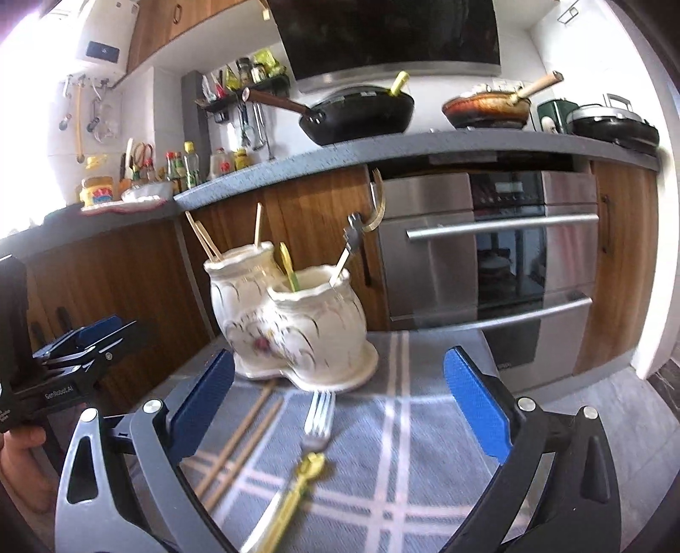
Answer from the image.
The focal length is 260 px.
<question>How far away from the viewer does the double ceramic holder near [293, 323] sit in cm? A rough figure will do.</question>
<answer>22 cm</answer>
<question>quick check: the point at [135, 249] or the striped cloth near [425, 426] closer to cam?</question>
<answer>The striped cloth near [425, 426]</answer>
<question>Between the striped cloth near [425, 426] and the point at [118, 265], how far is it in cm? A rough figure will do.</question>
<answer>56 cm</answer>
<question>The fork near [317, 419] and the point at [182, 400]: which one is nearer to the camera?</question>
<answer>The point at [182, 400]</answer>
<question>Could you estimate how far the point at [144, 153] is from the camera in cm? A rough figure will do.</question>
<answer>75 cm</answer>
<question>Which is at less depth: the point at [347, 446] or the point at [285, 357]?</question>
<answer>The point at [347, 446]</answer>
<question>Say the depth of the point at [394, 67]. [cm] A rough figure will do.</question>
<answer>78 cm</answer>
